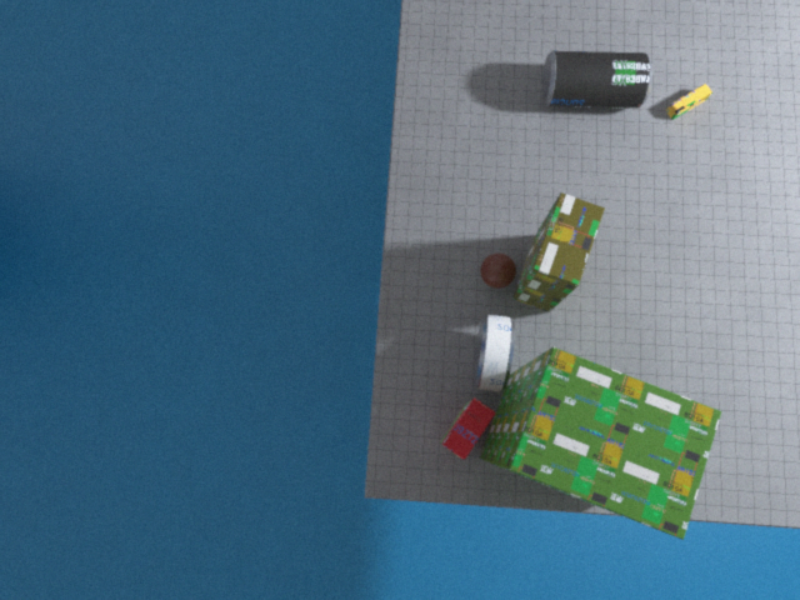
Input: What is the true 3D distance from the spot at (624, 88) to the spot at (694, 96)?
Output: ~4.2 inches
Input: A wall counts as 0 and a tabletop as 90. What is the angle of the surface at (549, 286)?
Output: ~0 degrees
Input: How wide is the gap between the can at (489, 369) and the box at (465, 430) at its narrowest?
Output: ~0.7 inches
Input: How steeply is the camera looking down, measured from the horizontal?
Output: ~78 degrees
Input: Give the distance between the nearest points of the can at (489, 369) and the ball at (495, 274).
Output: ~1.6 inches
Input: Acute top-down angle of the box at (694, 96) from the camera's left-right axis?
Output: ~31 degrees
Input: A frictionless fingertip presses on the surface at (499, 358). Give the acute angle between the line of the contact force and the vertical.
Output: ~14 degrees
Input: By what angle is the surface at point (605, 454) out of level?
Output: ~0 degrees
